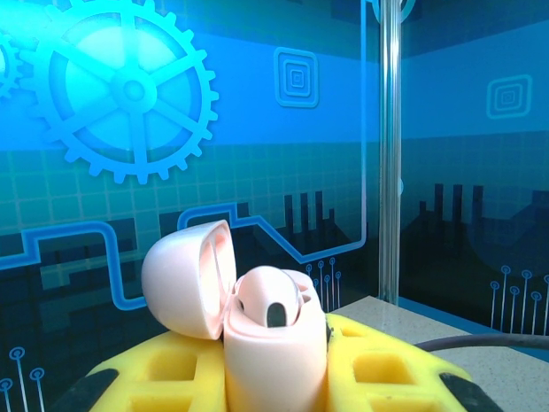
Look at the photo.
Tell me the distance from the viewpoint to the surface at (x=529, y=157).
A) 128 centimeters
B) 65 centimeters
B

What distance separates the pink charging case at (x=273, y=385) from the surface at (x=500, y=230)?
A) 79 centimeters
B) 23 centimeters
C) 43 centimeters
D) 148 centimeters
A

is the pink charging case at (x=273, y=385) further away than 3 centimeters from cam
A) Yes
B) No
A

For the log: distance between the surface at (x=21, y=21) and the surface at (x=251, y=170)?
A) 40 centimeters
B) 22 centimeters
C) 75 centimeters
A

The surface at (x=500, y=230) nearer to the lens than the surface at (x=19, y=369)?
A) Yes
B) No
B

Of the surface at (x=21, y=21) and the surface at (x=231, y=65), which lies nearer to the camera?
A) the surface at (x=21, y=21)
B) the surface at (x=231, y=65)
A

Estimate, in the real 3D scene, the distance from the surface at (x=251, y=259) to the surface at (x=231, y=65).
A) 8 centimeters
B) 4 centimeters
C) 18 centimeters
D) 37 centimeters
D

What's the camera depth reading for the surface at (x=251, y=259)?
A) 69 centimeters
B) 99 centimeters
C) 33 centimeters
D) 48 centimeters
A

